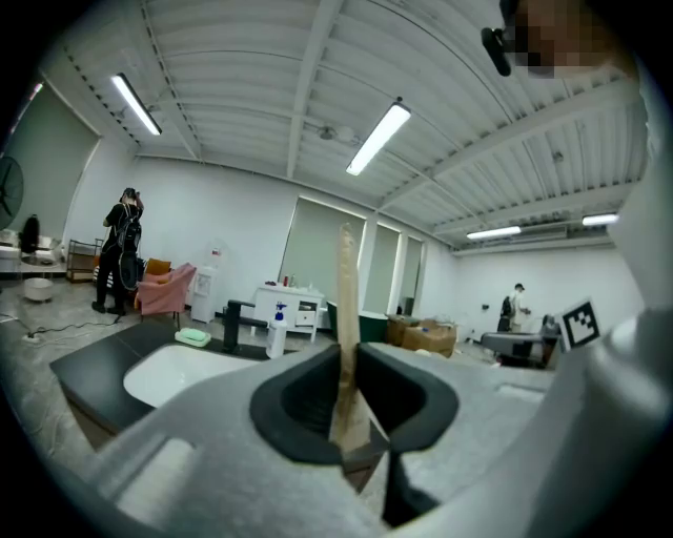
- the surface at (x=212, y=190)–the surface at (x=388, y=185) distance (m): 3.1
- measured distance the surface at (x=256, y=220) to the surface at (x=420, y=219) (m): 3.5
- depth of the surface at (x=388, y=185) (m): 2.6
- camera-nearest of the surface at (x=420, y=219) and the surface at (x=212, y=190): surface at (x=212, y=190)
